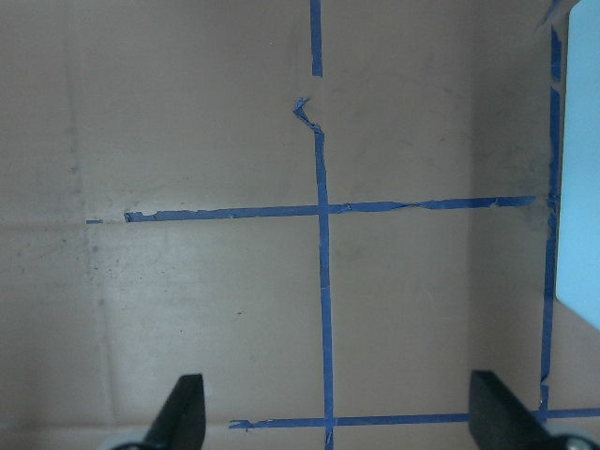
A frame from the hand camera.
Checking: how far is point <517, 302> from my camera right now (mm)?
466 millimeters

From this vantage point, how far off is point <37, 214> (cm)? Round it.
46 centimeters

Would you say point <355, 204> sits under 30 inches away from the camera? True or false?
true

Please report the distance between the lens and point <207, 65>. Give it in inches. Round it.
17 inches

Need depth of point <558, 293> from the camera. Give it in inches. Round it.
18 inches

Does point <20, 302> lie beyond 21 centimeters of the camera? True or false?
true

